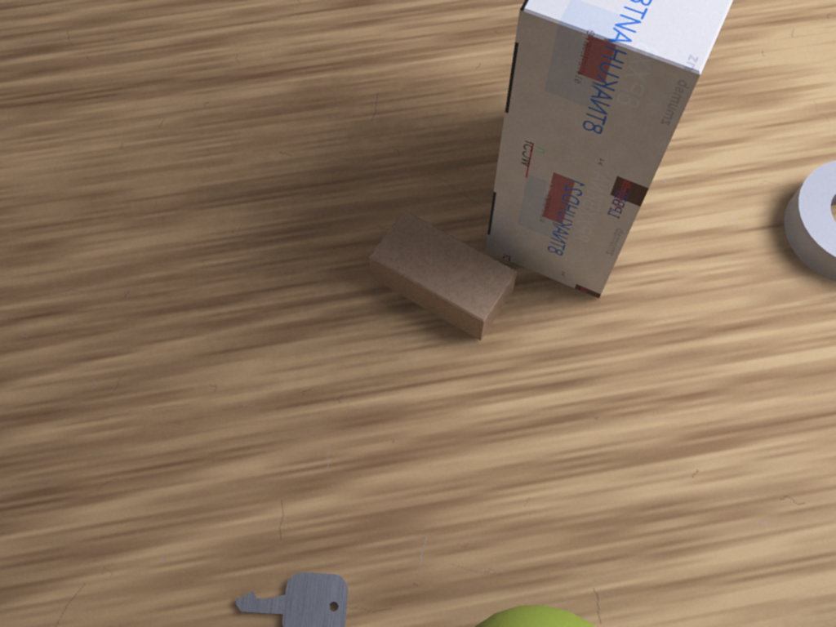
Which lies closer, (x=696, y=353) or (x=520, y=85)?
(x=520, y=85)

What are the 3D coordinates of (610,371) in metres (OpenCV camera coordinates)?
(0.095, 0.029, 0.416)

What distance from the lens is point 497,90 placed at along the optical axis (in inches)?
19.17

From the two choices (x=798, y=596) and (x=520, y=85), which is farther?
(x=798, y=596)

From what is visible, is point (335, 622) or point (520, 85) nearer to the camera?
point (520, 85)

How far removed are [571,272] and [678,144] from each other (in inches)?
4.42

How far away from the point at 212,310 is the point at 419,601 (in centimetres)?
17.6

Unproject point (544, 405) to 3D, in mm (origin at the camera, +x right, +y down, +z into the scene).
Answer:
(62, 45, 409)

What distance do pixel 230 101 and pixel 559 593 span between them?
0.319 meters

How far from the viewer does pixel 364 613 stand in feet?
1.216

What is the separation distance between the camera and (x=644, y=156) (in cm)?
32.2

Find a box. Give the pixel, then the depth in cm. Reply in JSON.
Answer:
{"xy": [591, 126], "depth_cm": 32.1}

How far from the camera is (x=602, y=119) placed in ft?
1.032

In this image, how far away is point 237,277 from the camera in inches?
17.26

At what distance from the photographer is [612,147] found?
326 millimetres

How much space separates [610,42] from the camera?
28.0 centimetres

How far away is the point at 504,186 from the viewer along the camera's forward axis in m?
0.383

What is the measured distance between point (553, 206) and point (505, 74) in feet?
0.476
